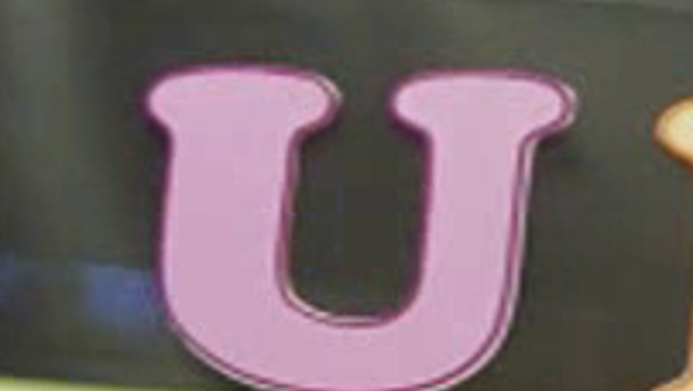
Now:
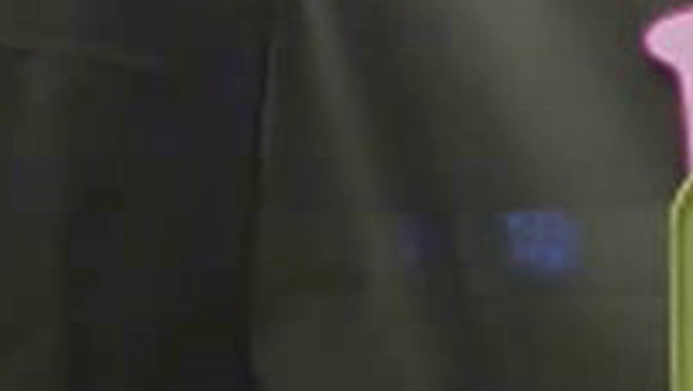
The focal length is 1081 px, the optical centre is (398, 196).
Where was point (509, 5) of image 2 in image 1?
[37, 41]
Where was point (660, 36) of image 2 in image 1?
[164, 95]
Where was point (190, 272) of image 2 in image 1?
out of view
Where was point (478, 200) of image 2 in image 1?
out of view
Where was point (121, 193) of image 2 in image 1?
out of view
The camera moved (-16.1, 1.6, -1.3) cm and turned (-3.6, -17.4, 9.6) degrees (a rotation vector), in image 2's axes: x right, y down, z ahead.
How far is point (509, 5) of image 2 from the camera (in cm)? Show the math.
In image 1: (37, 41)
Lens distortion: too large to triangulate
Estimated depth ≈ 93.7 cm
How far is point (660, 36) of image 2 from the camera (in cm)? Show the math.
In image 1: (164, 95)
Lens distortion: too large to triangulate
Estimated depth ≈ 86.0 cm
